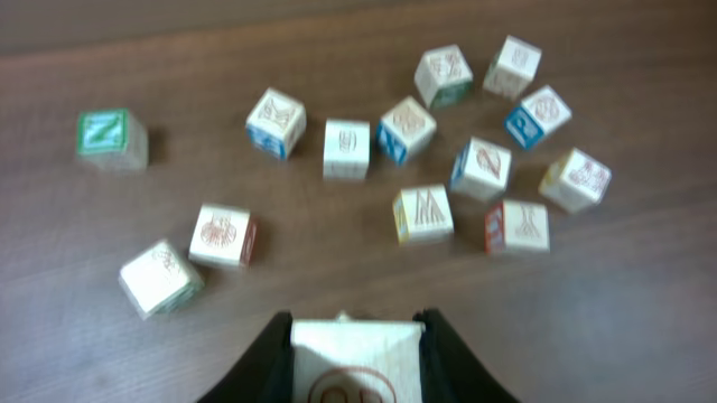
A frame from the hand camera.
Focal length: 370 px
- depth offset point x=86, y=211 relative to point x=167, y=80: -0.037 metres
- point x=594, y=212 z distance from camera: 0.280 metres
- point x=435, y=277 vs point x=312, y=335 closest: point x=312, y=335
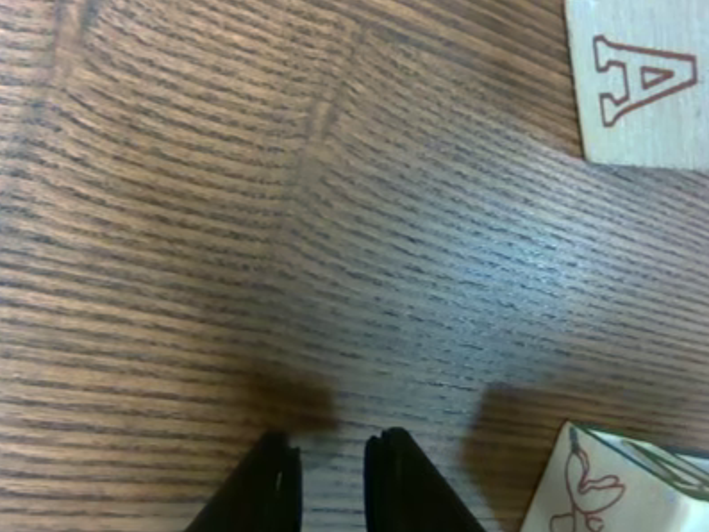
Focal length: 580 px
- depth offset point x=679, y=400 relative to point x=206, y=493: 0.046 metres
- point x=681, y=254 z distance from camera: 0.131 metres
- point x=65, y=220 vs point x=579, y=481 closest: point x=65, y=220
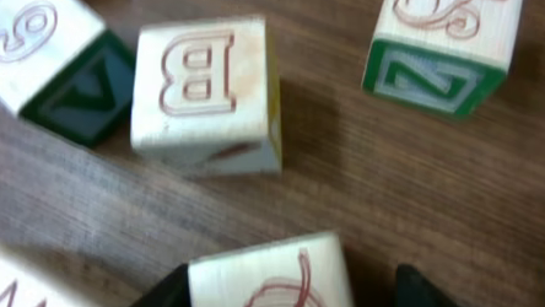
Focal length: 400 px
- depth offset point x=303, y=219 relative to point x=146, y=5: -0.026 metres
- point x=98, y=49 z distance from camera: 0.098 metres
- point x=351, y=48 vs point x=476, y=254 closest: point x=476, y=254
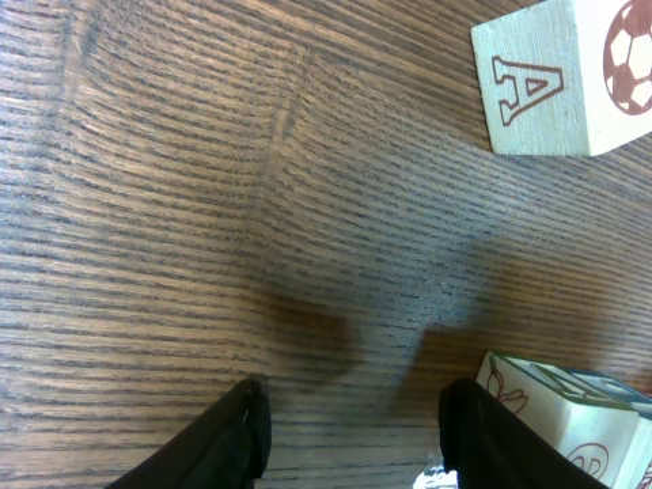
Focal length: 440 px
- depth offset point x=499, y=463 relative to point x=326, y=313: -0.037 metres
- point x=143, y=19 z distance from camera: 0.079 metres
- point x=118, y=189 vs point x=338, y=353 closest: point x=118, y=189
